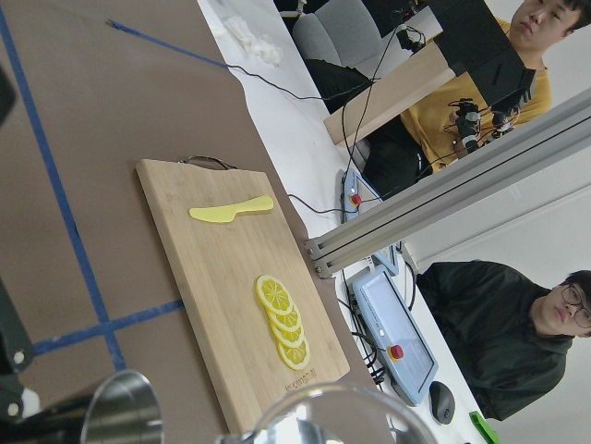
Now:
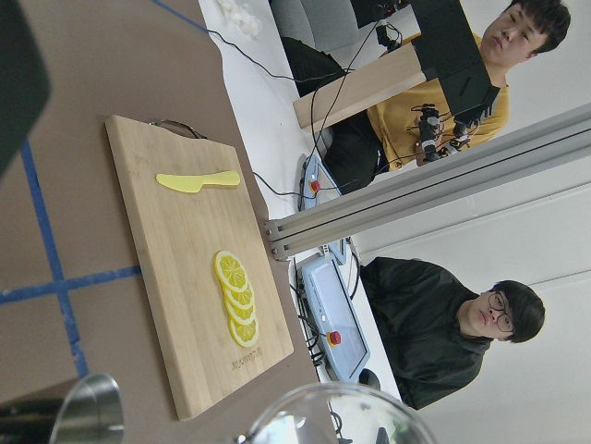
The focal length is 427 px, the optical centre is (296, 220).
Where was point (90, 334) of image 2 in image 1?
[139, 371]
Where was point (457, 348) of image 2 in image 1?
[536, 350]
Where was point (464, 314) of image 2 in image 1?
[538, 313]
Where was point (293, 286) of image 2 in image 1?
[345, 303]
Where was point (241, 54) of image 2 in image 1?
[265, 82]
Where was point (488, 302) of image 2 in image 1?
[562, 297]
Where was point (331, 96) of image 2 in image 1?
[360, 108]
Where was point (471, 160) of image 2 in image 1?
[509, 147]
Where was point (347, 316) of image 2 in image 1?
[407, 328]
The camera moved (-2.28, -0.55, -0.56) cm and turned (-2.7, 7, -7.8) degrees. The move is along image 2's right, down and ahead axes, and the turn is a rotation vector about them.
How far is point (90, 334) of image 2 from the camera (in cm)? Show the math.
Same point in image 1: (139, 371)
Lens distortion: small
With the camera's turn undone = (139, 371) rotated by (2.7, -7, 7.8) degrees = (61, 330)
Shift in x = 61 - 90 = -29 px
Pixels from centre = 61 - 296 = -235 px
Depth = (focal length * move right - pixels from centre * move ahead) / shift = (427 * (-2.28) - (-235) * (-0.56)) / (-29) = (-973.56 - 131.6) / (-29) = -1105.16 / (-29) = 38.1 cm
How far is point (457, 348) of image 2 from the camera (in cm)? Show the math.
Same point in image 1: (536, 350)
Lens distortion: small
With the camera's turn undone = (536, 350) rotated by (2.7, -7, 7.8) degrees = (452, 348)
Shift in x = 452 - 457 = -5 px, too small to triangulate
Estimated depth ~ 154.3 cm
